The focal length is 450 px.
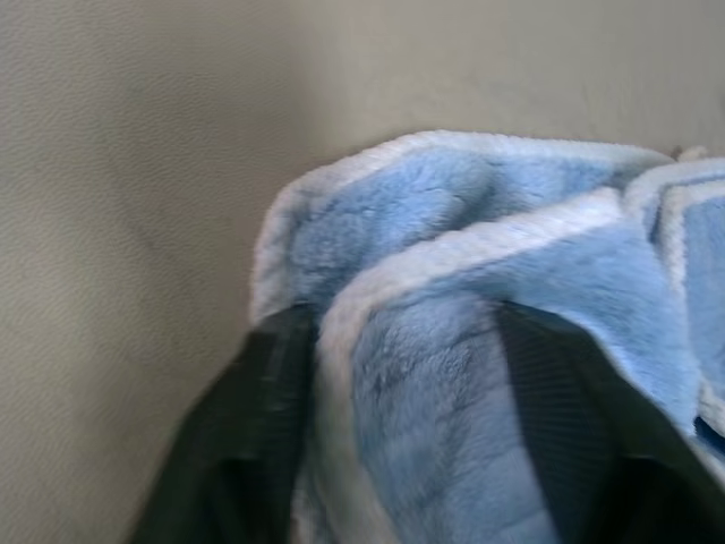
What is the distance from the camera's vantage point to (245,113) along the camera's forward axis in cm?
10.2

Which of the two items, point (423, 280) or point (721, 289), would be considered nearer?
point (423, 280)

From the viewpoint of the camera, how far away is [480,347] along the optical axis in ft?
0.328

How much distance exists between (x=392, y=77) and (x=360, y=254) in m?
0.056

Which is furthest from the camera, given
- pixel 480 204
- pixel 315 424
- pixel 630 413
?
pixel 480 204

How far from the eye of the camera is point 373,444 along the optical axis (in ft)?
0.292

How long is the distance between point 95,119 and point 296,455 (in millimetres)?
78

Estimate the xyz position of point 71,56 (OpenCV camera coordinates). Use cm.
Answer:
(-5.9, -4.4, 8.9)

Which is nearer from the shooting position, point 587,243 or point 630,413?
point 630,413

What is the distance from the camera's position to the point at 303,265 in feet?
0.332

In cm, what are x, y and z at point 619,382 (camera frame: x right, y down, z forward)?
(4.1, 1.7, 7.0)

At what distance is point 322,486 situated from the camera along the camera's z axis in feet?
0.280

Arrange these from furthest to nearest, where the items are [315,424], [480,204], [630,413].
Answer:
[480,204] → [315,424] → [630,413]

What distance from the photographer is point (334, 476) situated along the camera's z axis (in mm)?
86

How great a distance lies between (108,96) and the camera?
0.301 ft

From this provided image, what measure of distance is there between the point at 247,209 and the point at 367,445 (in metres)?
0.057

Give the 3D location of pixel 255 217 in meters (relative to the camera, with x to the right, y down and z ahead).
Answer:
(-0.024, -0.013, 0.101)

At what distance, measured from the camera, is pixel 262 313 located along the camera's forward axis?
9.6cm

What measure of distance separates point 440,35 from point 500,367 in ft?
0.341

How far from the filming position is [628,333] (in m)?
0.106

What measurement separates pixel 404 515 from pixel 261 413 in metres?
0.042

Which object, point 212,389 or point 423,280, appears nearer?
point 212,389
